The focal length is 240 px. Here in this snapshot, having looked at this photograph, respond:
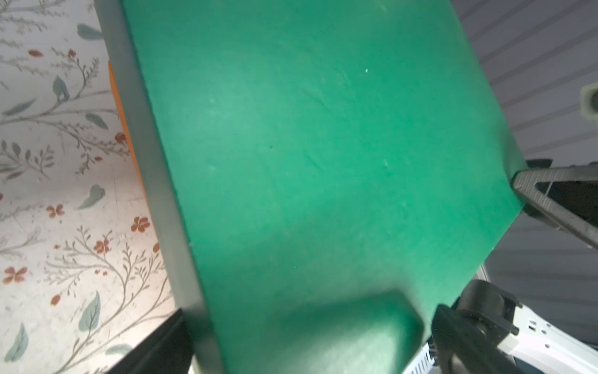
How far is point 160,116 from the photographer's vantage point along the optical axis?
0.241 feet

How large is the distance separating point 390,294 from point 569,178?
0.206 metres

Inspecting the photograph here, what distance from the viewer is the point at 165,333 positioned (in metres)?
0.081

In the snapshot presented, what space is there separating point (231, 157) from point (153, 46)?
0.131 ft

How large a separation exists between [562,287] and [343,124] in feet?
2.733

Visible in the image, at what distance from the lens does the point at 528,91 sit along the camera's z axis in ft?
1.715

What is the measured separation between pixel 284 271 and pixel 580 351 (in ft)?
1.705

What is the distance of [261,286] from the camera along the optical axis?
7.6 centimetres

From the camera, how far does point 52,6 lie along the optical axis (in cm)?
27.2

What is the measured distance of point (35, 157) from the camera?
24.2cm

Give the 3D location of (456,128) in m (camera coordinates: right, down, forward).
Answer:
(0.116, -0.041, 0.170)

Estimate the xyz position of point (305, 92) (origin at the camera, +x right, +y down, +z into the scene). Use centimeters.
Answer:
(0.3, -3.8, 10.1)

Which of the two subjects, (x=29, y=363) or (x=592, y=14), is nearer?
(x=29, y=363)

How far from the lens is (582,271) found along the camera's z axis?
1.758 ft

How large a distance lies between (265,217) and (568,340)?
0.526m

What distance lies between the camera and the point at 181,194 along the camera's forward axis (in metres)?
0.071

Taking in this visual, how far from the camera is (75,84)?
0.269 meters

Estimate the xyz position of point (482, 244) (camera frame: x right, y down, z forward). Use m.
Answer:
(0.117, 0.034, 0.148)

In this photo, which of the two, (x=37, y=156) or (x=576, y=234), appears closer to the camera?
(x=576, y=234)

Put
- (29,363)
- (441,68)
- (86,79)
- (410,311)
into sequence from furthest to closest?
(86,79) → (29,363) → (441,68) → (410,311)

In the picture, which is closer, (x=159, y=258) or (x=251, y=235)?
(x=251, y=235)

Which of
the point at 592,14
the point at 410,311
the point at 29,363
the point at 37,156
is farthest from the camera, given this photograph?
the point at 592,14
